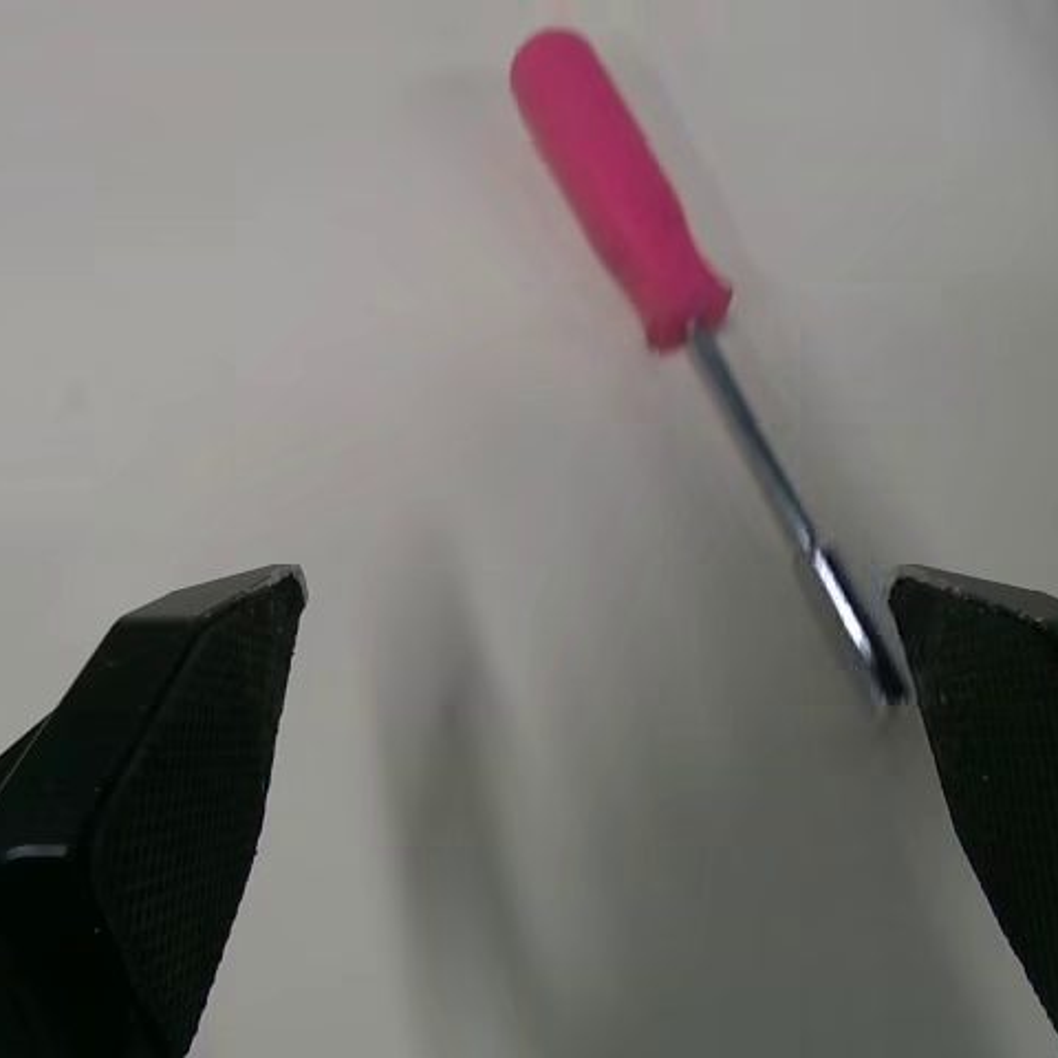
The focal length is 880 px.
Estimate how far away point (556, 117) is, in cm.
20.2
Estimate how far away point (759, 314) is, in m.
0.199
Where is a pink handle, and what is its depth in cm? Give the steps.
Pixel: (589, 137)
Endpoints: (573, 211), (657, 163)
Size in the image = sqrt((657 - 573)^2 + (211 - 163)^2) = 97 px
True size: about 2.1 cm
Depth = focal length * true size / size in the image = 880 * 2.1 / 97 = 19.1 cm
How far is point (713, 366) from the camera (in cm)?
18.7
